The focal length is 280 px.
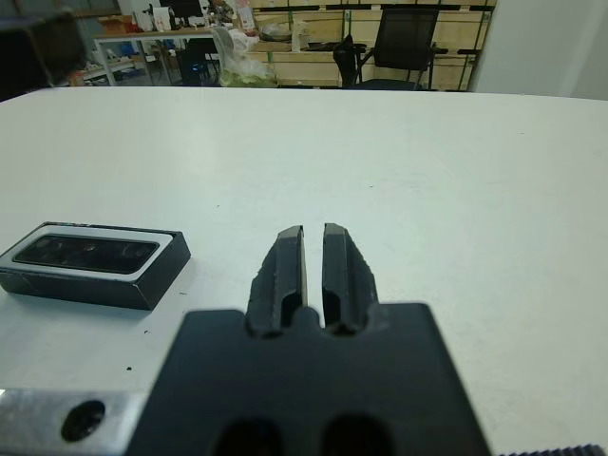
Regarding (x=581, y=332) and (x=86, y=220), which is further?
(x=86, y=220)

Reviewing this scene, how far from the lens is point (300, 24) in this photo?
2.48 metres

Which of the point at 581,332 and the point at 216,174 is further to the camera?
the point at 216,174

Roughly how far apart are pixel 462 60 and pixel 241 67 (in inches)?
69.05

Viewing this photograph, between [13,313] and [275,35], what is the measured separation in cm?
312.6

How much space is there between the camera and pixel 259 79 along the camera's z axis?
89.97 inches

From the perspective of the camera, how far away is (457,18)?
2079mm

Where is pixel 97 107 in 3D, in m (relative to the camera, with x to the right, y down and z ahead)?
(-0.411, -0.258, 0.528)

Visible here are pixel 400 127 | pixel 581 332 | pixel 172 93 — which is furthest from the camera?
pixel 172 93

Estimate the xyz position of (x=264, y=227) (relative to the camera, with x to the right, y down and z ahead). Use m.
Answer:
(-0.039, -0.013, 0.224)

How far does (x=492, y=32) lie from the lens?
1979 millimetres

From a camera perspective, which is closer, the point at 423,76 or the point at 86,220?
the point at 86,220

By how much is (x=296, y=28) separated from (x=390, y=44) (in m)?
0.94

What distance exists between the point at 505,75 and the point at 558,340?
268.2 cm

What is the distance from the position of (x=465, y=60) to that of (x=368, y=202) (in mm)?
2678

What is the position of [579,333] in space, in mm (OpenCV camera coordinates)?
(140, 48, 145)

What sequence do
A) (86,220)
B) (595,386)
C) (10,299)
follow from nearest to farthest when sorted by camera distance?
(595,386)
(10,299)
(86,220)

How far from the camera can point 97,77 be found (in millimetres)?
3459

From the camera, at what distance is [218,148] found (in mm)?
355

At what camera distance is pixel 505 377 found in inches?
5.09

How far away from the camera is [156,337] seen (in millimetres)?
149

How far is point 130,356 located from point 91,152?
0.34 metres

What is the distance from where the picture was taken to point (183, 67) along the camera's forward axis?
11.050 feet
